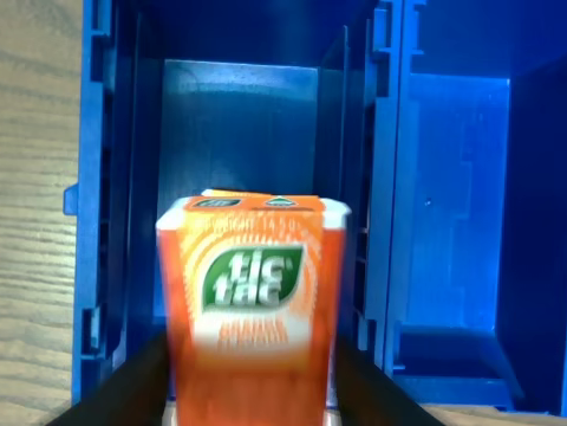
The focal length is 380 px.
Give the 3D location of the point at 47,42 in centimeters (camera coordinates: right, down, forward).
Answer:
(-12.1, -8.8, 18.5)

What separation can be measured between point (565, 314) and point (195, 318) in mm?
169

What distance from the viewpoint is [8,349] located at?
0.603 ft

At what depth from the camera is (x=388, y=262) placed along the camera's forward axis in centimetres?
12.4

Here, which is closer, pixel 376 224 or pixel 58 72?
pixel 376 224

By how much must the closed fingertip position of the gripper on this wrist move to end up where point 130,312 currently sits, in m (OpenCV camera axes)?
(-0.050, 0.003, 0.049)

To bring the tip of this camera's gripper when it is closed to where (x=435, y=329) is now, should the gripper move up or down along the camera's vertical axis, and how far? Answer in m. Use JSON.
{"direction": "down", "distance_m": 0.027}

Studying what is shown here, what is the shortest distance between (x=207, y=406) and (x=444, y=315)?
16.9cm

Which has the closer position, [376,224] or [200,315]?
[200,315]

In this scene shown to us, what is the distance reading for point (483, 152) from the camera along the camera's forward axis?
21.7 cm

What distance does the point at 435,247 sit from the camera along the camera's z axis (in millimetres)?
214

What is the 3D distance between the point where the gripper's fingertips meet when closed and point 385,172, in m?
0.07

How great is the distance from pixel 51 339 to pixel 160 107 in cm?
13.3

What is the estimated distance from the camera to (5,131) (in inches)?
7.17

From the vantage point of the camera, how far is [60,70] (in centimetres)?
18.6

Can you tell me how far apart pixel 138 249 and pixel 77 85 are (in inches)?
3.87

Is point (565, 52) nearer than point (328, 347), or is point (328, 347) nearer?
point (328, 347)

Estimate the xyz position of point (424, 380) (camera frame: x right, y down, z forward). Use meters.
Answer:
(0.065, 0.078, 0.186)

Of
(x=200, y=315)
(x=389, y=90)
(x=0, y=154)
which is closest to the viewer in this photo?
(x=200, y=315)

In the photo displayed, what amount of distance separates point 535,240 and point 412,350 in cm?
7.9

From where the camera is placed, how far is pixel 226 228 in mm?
77

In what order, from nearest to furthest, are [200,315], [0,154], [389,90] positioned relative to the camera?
[200,315] < [389,90] < [0,154]

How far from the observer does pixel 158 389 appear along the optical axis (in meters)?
0.08

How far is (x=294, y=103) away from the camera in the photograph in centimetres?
20.1

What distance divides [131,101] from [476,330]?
0.21 m

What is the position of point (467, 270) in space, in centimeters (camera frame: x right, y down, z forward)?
(9.8, 3.1, 21.6)

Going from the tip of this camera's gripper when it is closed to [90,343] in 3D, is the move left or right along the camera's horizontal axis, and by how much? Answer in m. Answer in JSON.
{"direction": "left", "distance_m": 0.050}
